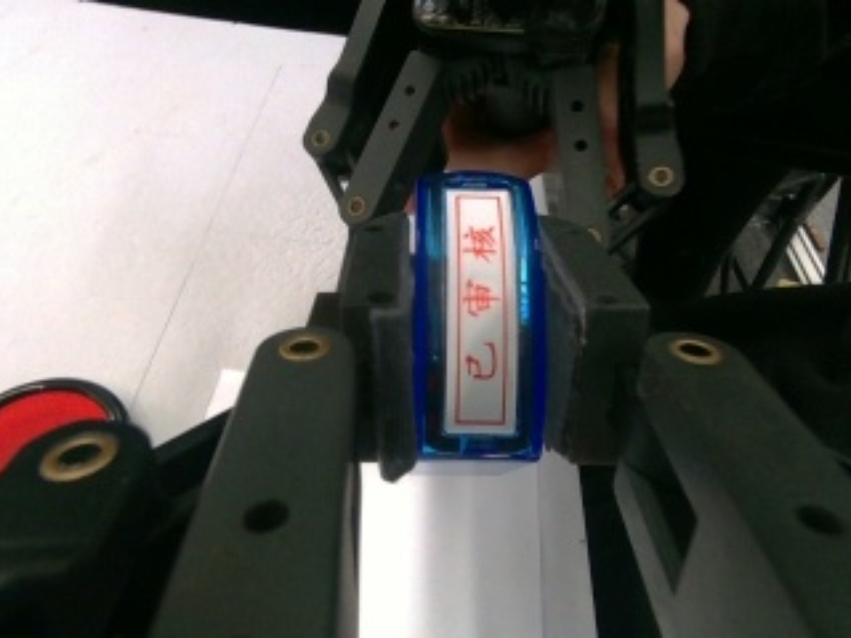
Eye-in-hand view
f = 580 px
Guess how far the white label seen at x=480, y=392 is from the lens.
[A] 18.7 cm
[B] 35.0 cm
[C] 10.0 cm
C
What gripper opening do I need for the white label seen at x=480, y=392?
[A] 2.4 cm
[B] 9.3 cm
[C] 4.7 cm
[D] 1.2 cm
D
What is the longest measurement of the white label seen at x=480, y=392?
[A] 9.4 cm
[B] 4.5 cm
B
